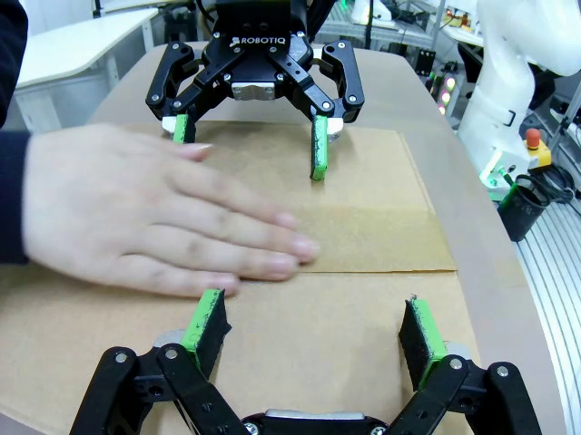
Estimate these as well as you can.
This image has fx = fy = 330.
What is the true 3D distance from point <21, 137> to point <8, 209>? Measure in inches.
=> Close to 1.5in.
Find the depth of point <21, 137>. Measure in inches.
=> Close to 4.8in.
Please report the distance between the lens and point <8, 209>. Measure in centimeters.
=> 11.2cm.
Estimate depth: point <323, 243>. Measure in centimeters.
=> Maybe 18.8cm.
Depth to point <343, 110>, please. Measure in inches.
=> Roughly 8.4in from the viewpoint.
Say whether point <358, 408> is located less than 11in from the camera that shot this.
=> Yep.
